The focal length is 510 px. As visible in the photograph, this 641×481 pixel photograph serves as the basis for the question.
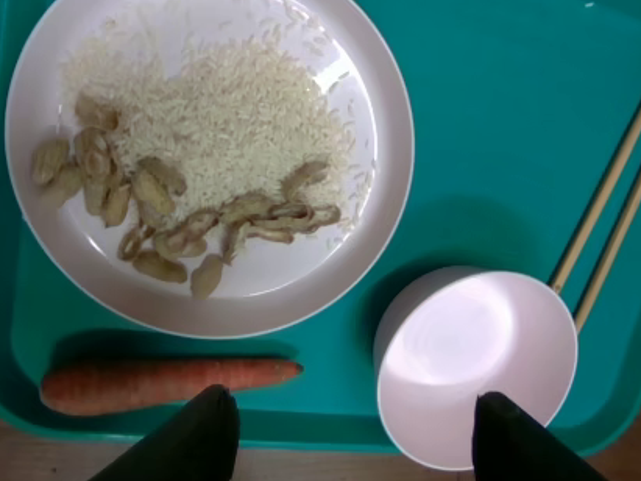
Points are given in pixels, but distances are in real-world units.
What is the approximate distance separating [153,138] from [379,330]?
0.513 feet

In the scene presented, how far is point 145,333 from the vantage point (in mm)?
276

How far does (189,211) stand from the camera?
0.822 feet

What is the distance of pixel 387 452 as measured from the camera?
311 mm

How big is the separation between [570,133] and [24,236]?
30.3 centimetres

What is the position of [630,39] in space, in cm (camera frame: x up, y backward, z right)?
(12.0, -28.8, 18.6)

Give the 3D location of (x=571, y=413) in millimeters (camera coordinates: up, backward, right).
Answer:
(-124, -352, 180)

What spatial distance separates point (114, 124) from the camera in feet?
0.775

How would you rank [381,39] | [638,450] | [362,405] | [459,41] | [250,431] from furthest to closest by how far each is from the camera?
[638,450] → [362,405] → [250,431] → [459,41] → [381,39]

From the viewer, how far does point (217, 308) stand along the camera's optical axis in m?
0.273

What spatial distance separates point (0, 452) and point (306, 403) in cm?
16.4

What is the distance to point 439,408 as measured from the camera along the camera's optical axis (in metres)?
0.306

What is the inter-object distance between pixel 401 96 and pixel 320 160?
0.052 m

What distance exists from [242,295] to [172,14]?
0.466 ft

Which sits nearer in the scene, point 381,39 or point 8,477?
point 381,39

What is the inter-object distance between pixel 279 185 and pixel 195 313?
0.080 metres

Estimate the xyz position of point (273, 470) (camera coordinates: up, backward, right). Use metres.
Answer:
(-0.142, -0.318, -0.028)

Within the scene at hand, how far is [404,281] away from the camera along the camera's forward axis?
299mm

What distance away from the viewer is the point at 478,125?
0.283 meters

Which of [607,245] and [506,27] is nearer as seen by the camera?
[506,27]

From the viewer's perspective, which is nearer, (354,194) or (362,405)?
(354,194)

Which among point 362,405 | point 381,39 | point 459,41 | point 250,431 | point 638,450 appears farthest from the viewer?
point 638,450

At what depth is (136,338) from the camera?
0.276m
